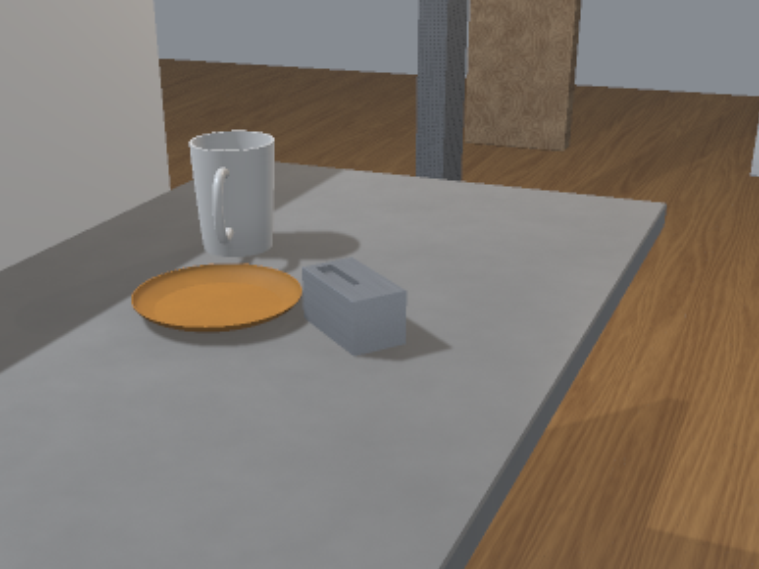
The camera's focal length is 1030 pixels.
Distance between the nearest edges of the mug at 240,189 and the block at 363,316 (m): 0.14
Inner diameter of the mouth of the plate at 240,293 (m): 0.15
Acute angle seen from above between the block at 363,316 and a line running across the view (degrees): 60
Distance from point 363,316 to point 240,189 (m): 0.26
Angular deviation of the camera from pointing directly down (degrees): 69
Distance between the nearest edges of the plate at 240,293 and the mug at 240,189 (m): 0.03
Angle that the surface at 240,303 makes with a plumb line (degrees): 90
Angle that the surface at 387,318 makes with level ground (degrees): 90
